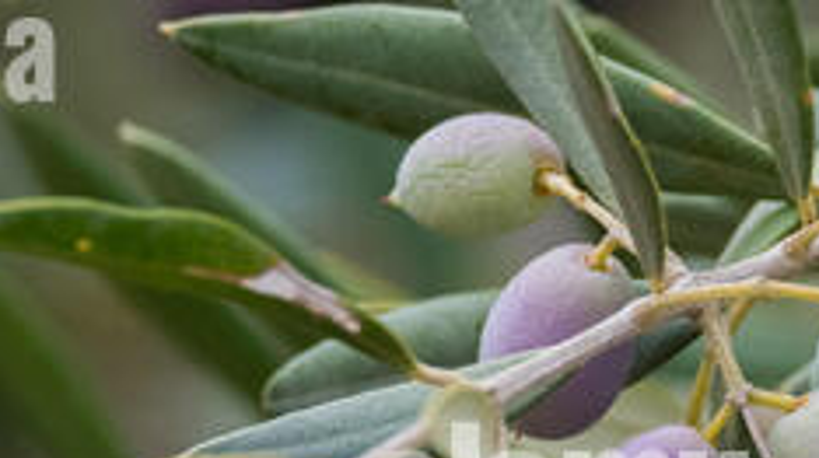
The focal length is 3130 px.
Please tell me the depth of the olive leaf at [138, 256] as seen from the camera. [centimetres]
It's 29.5 cm away.

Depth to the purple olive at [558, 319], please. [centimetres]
Roughly 30.9 cm from the viewpoint.

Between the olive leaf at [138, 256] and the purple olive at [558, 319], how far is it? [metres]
Just about 0.042 m.

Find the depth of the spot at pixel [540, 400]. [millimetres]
305 mm.

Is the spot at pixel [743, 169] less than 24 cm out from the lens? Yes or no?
No

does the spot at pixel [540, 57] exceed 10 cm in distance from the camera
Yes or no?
Yes

